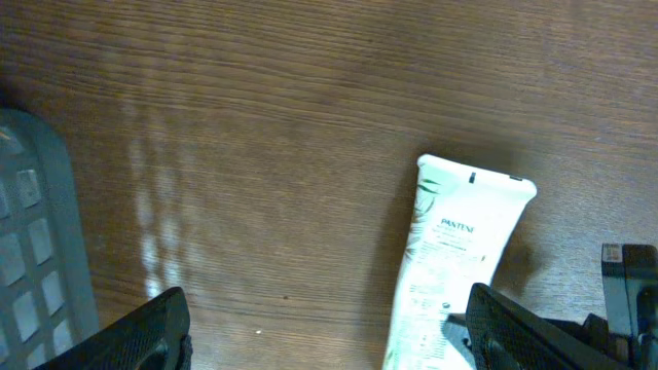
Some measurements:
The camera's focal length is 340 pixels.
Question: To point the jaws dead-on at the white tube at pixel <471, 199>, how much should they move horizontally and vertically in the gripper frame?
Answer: 9.4 centimetres to the right; 3.2 centimetres down.

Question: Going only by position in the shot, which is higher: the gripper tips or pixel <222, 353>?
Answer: The gripper tips.

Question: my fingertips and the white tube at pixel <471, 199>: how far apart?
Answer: 15.7 centimetres.

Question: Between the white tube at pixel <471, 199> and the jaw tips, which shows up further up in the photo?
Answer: The white tube at pixel <471, 199>.

